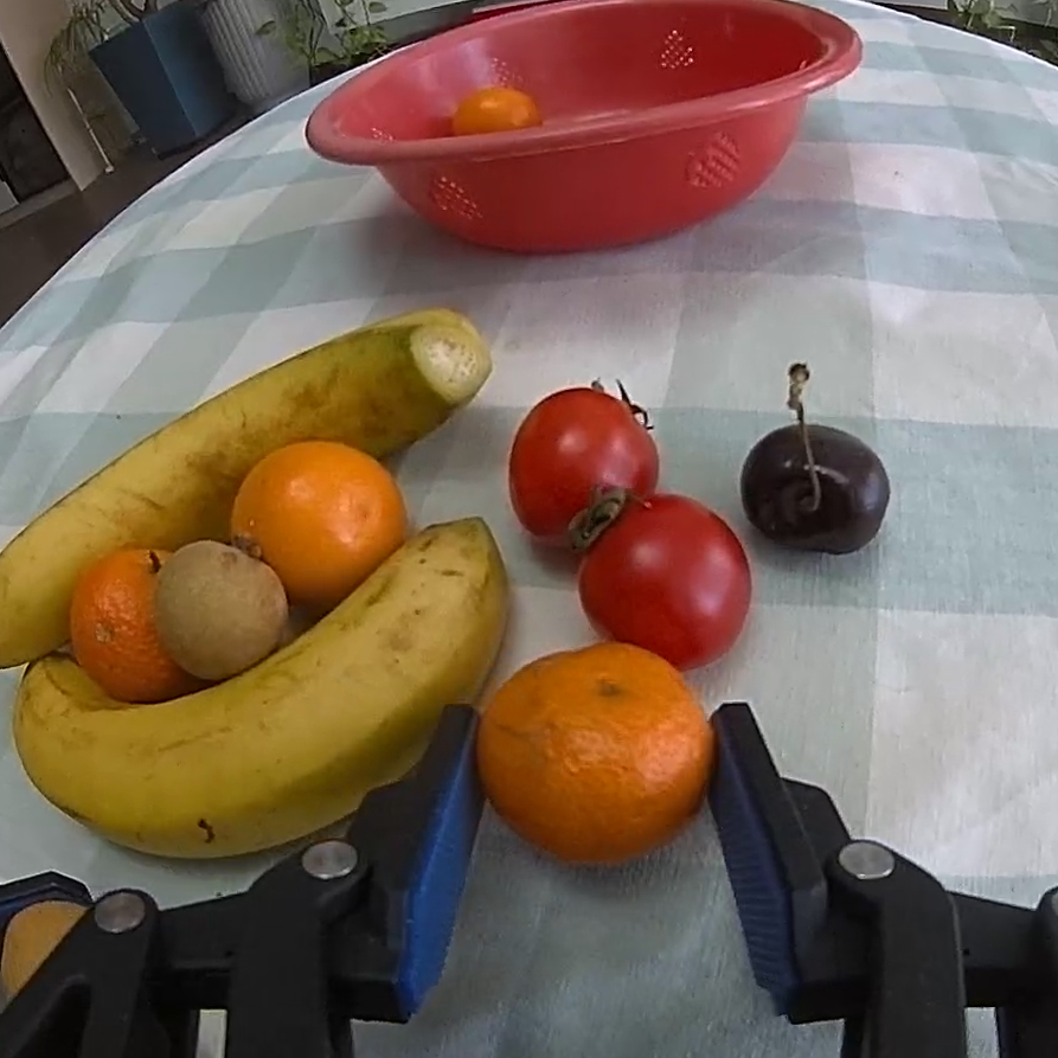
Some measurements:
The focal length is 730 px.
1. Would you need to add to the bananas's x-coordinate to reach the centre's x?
yes
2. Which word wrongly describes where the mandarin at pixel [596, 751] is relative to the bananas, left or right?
left
